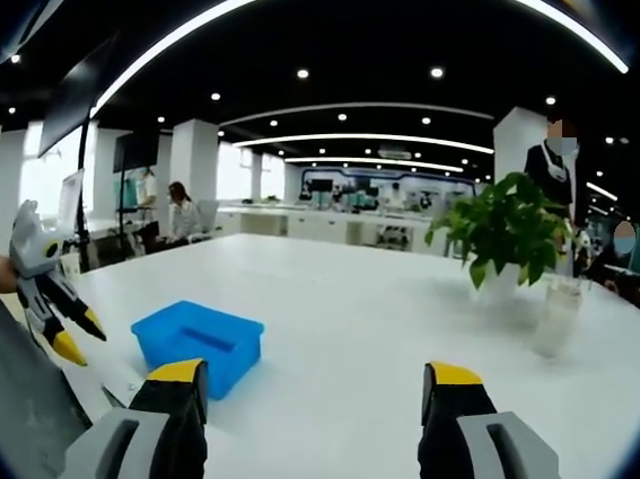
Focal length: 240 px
(1) In this picture, how far from the camera is the spot at (331, 105), in m? Answer in a sentence.
Solution: Seen from the camera, the spot at (331, 105) lies at a depth of 3.51 m.
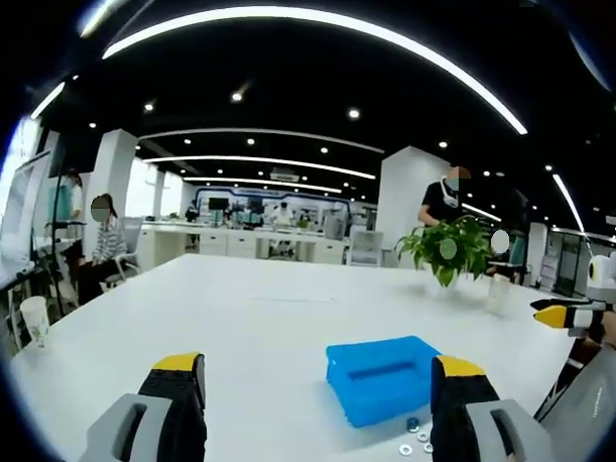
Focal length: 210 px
(2) In this picture, how far from the camera is the spot at (381, 258), in m? Answer in a sentence.
Solution: Seen from the camera, the spot at (381, 258) lies at a depth of 3.01 m.
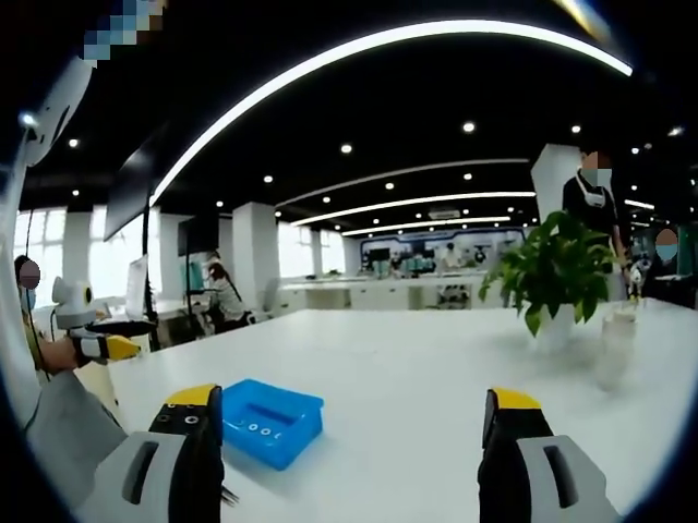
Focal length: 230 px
(3) In this picture, how far from the camera is the spot at (436, 206), in m? Answer in a sentence.
Solution: Seen from the camera, the spot at (436, 206) lies at a depth of 4.81 m.
